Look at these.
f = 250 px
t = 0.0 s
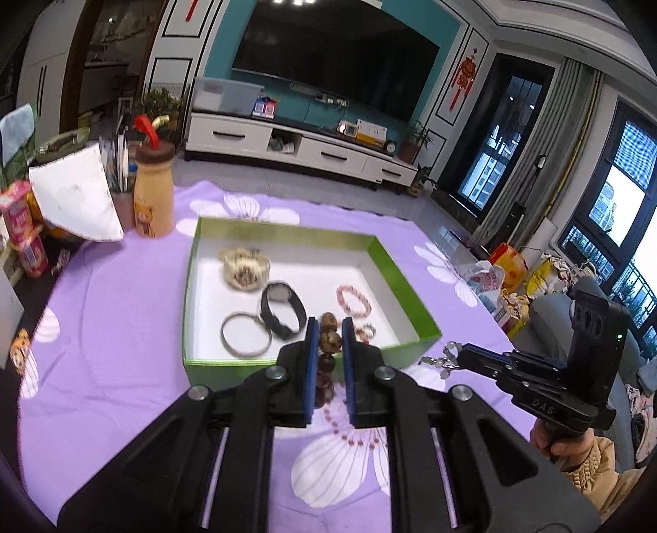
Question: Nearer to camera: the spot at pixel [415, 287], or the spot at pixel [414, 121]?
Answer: spot at pixel [415, 287]

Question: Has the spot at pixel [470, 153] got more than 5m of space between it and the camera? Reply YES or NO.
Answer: NO

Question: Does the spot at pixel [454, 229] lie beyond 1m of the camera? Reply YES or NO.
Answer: YES

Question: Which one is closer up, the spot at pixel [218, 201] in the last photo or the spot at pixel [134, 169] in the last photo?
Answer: spot at pixel [134, 169] in the last photo

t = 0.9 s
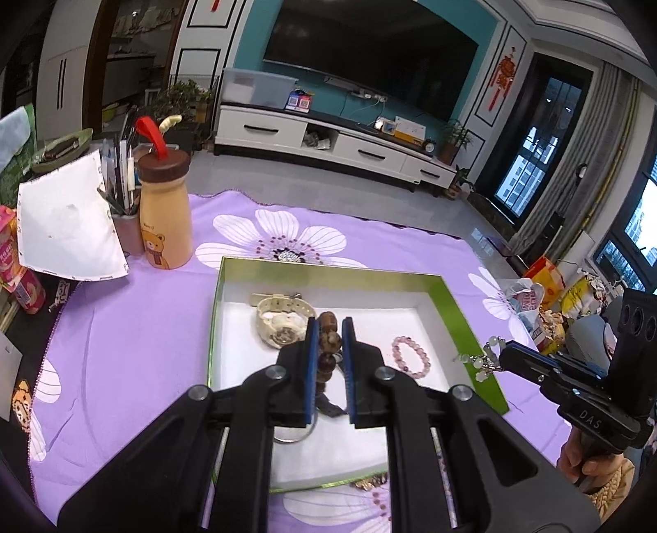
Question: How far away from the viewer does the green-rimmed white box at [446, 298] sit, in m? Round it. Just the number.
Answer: 0.3

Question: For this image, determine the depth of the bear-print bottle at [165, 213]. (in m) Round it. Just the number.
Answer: 0.2

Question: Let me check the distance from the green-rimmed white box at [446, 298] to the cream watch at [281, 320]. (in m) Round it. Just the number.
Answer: 0.2

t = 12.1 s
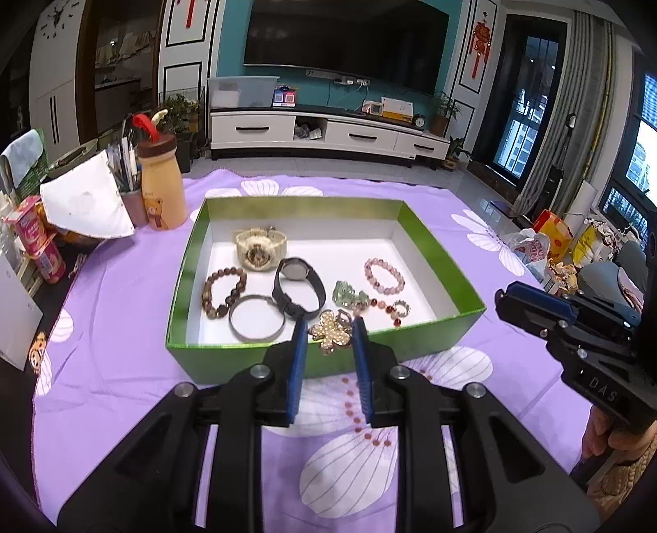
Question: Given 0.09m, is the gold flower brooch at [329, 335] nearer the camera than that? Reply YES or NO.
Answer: NO

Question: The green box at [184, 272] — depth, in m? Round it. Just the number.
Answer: 0.2

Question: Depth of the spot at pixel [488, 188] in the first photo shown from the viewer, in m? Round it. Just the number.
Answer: 2.5

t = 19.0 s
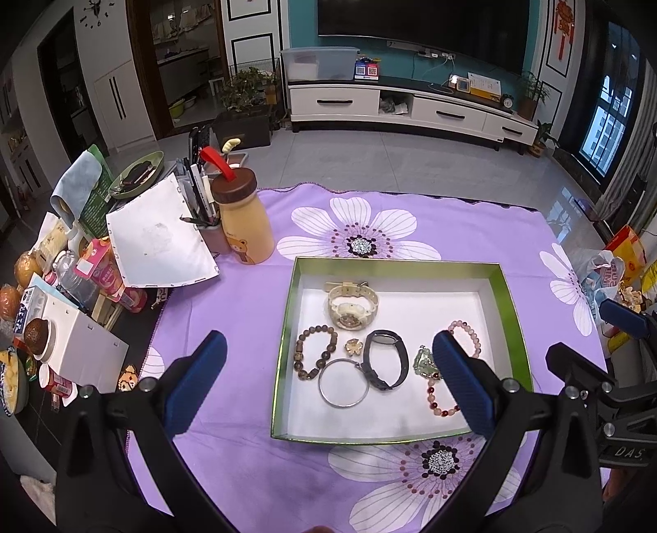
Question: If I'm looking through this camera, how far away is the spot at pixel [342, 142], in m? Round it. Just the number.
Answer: 1.6

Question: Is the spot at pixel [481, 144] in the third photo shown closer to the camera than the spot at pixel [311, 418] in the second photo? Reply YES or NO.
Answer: NO

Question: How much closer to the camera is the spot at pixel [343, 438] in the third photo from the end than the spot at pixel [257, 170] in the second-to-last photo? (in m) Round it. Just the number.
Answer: 1.4

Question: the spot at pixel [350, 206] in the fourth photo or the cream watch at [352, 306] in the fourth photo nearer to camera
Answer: cream watch at [352, 306] in the fourth photo

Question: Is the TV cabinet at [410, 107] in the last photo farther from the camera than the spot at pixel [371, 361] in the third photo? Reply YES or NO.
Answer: YES

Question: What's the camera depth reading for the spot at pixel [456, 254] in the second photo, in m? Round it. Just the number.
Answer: 0.6

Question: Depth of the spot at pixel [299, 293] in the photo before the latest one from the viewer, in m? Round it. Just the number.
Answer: 0.3

